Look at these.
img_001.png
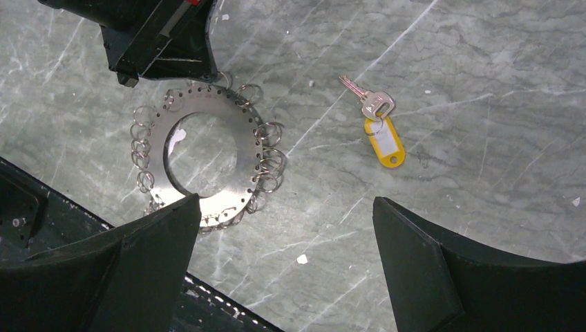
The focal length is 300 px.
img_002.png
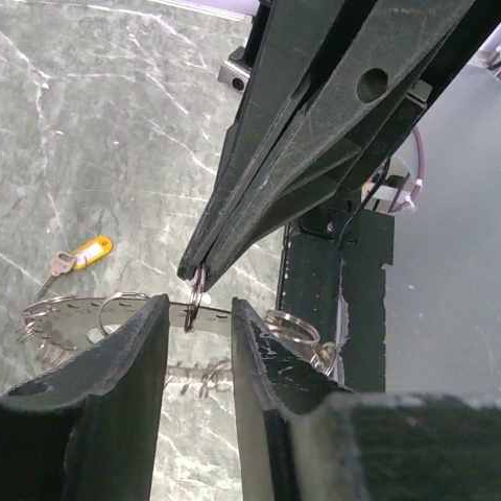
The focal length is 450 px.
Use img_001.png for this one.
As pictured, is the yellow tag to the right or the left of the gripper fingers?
Right
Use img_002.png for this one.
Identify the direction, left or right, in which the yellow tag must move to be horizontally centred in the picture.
Right
